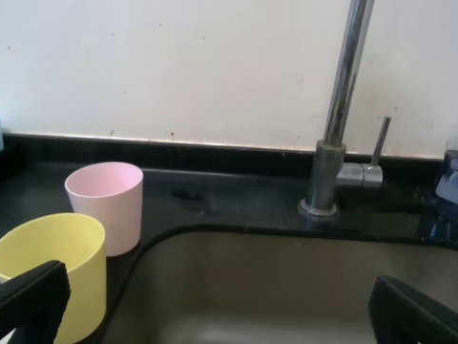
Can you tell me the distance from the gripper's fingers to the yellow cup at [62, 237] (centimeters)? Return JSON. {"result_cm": 21.9}
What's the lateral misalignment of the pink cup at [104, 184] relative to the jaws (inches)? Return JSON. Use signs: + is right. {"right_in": -5.4}
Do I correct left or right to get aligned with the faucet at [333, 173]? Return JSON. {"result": "right"}
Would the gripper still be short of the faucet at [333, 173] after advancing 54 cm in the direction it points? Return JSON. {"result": false}
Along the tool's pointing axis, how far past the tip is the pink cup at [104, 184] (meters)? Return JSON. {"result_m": 0.238}
